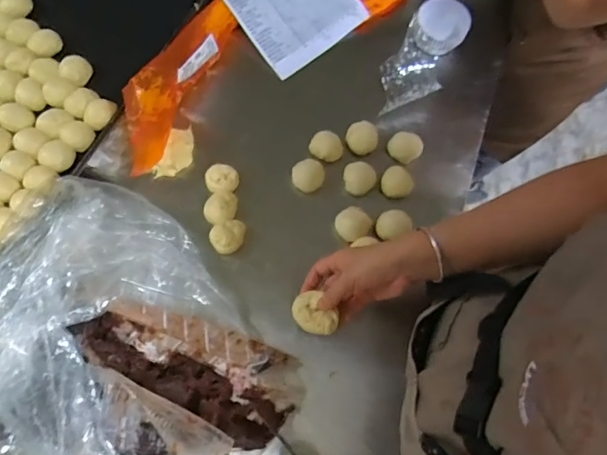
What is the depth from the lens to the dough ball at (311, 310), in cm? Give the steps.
Opposite edges: (291, 313), (338, 313)
Physical size parallel to the image plane ≈ 5.9 cm
Size in pixels = 338 - 291 = 47 px
Focal length ≈ 440 px
Depth = focal length × physical size / size in pixels = 440 × 5.9 / 47 = 55.2 cm
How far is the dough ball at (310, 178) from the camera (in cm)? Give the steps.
Opposite edges: (308, 158), (308, 194)
Physical size parallel to the image plane ≈ 5.8 cm
Size in pixels = 194 - 158 = 36 px
Depth = focal length × physical size / size in pixels = 440 × 5.8 / 36 = 70.9 cm
